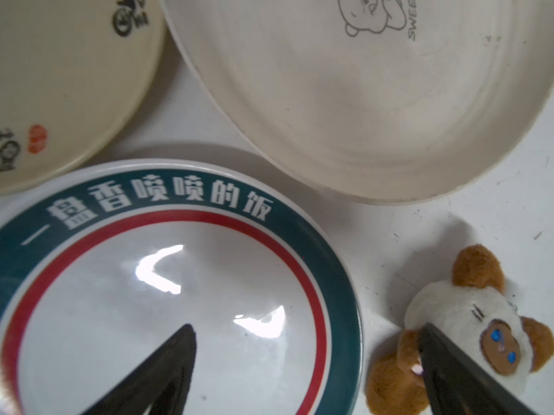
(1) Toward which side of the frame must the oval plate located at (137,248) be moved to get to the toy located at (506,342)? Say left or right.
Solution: Right
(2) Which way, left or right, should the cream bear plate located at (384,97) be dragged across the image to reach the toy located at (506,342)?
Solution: Right
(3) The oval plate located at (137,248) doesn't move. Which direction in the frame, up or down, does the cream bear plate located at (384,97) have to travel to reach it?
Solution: Down
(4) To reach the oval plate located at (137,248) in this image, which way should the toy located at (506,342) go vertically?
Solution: Up
